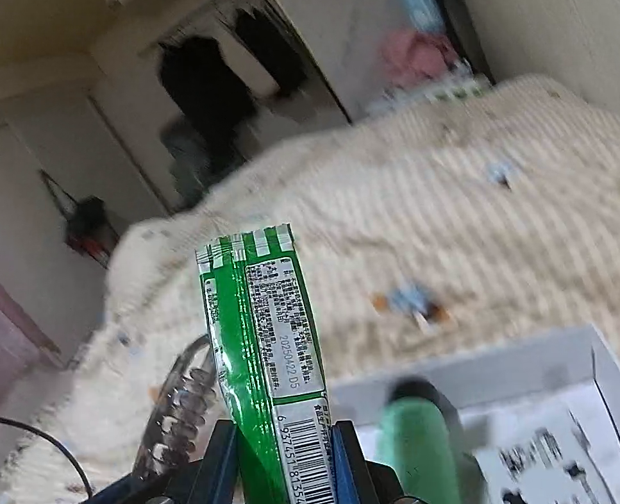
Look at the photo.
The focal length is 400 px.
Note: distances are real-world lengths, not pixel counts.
- est. distance the point at 243,85 to the point at 583,353: 244 cm
- est. distance the point at 227,365 to the point at 454,262: 23 cm
- est. distance the point at 256,388 to the point at 49,381: 186 cm
- closer one (the point at 227,365, the point at 1,331): the point at 227,365
- nearer to lens (the point at 49,381 / the point at 454,262): the point at 454,262
- extra depth of the point at 583,353 over the point at 256,388: 6 cm
- lens-to-point at 243,85 distance: 229 cm
